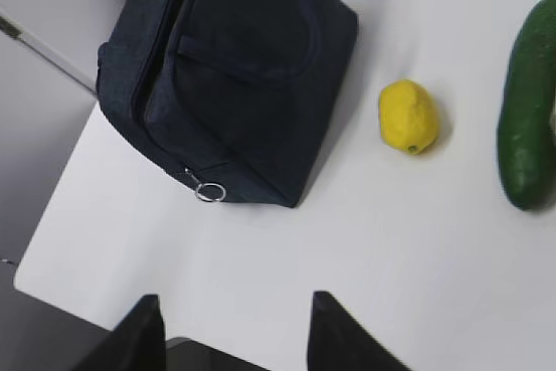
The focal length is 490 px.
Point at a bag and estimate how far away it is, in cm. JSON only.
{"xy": [219, 87], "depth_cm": 39.9}
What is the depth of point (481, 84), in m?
0.406
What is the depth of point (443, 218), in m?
0.379
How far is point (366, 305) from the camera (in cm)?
39.1
